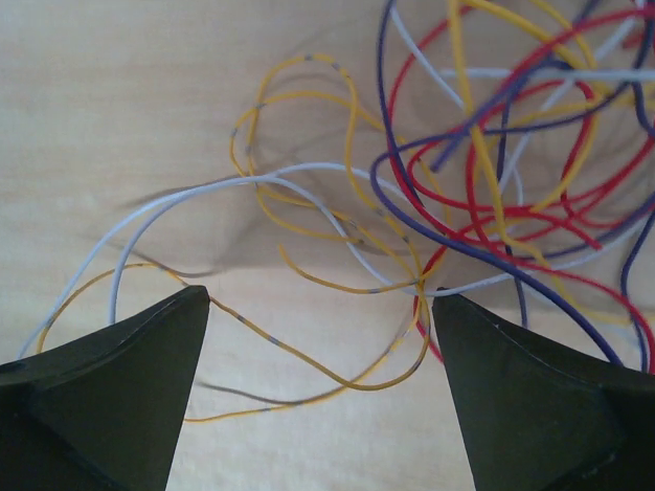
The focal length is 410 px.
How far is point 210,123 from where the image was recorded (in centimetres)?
15.3

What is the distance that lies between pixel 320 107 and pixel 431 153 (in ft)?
0.14

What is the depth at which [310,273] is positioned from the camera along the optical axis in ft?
0.53

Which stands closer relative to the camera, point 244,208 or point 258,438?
point 244,208

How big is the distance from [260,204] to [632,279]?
137 mm

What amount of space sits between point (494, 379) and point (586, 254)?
0.247ft

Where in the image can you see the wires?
[488,172]

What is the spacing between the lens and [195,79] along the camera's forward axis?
0.15 m

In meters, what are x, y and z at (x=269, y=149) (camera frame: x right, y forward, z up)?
(-0.021, 0.152, 0.036)

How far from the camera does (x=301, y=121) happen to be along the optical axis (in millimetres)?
148

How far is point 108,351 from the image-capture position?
84 millimetres

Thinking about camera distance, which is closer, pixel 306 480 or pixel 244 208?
pixel 244 208

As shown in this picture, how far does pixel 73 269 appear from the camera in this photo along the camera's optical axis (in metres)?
0.18

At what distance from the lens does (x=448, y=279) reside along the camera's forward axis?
15.3 centimetres

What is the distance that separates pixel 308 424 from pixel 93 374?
0.394 ft

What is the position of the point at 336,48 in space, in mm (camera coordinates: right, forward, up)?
(3, 140, 67)

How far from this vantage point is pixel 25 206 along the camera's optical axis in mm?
174
